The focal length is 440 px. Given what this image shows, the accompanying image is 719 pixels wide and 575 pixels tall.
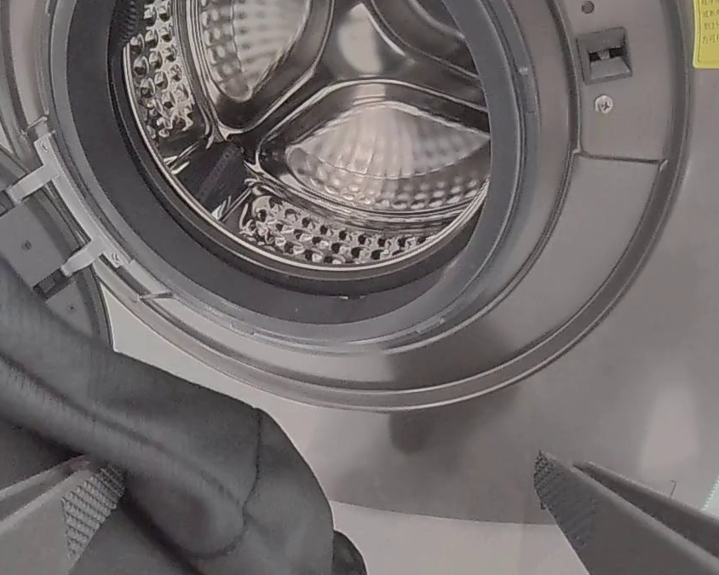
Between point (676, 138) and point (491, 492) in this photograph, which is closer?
point (676, 138)

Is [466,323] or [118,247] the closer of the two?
[466,323]

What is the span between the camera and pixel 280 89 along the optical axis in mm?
521

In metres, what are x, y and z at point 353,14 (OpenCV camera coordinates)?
(-0.002, -0.292, 0.422)

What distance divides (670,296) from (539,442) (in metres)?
0.167

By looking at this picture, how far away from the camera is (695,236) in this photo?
19.4cm

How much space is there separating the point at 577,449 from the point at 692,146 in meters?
0.252

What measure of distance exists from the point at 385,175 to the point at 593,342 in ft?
1.146

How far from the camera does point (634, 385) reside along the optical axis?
0.271 m

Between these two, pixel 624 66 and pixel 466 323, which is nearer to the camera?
pixel 624 66

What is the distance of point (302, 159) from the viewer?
1.897ft

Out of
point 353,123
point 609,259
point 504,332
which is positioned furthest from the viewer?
point 353,123

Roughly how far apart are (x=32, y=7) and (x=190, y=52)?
12.83 inches

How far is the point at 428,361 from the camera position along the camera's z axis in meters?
0.320

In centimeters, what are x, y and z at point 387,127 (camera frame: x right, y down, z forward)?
(3.6, -19.4, 51.6)

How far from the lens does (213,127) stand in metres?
0.580

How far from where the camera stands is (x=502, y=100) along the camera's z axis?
0.185m

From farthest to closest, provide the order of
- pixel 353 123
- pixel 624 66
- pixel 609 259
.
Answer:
pixel 353 123 > pixel 609 259 > pixel 624 66

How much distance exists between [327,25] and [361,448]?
0.441 meters

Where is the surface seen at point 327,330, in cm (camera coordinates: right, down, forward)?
(-2.3, 3.2, 33.0)

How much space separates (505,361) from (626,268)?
0.344 ft

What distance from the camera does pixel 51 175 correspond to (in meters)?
0.305

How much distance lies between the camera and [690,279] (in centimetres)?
21.0
